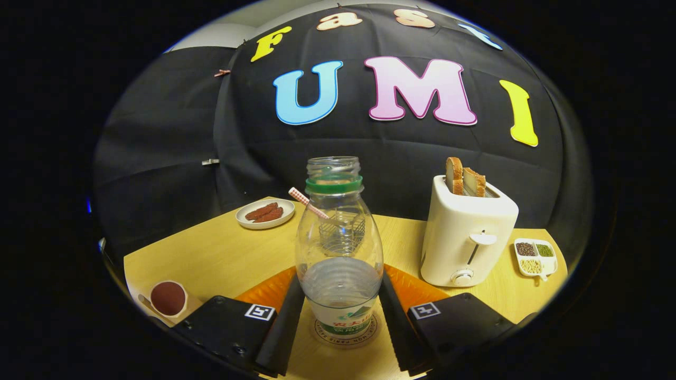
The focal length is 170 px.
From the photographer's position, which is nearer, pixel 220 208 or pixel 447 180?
pixel 447 180

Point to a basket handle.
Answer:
(309,204)

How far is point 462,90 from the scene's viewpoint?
13.40 inches

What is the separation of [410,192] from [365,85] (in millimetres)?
447

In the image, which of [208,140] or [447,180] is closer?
[447,180]

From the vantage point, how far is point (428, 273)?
21.1 cm

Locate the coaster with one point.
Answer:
(345, 341)

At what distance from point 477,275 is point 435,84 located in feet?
1.940

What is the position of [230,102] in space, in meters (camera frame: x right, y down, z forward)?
(-0.704, -0.688, 0.759)

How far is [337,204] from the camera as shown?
9.2 cm

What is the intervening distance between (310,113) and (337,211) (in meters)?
0.631

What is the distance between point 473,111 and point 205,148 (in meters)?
1.297

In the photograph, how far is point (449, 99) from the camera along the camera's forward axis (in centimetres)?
37.6

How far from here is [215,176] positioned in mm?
842

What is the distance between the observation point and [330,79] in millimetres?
509

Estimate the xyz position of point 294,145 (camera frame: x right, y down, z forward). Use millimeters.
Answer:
(-192, -242, 662)

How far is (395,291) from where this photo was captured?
3.71 inches

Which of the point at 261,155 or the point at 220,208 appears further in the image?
the point at 220,208

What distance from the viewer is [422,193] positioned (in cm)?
51.4

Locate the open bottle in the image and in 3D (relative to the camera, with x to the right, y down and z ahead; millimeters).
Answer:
(339,248), at (-1, 32, 91)
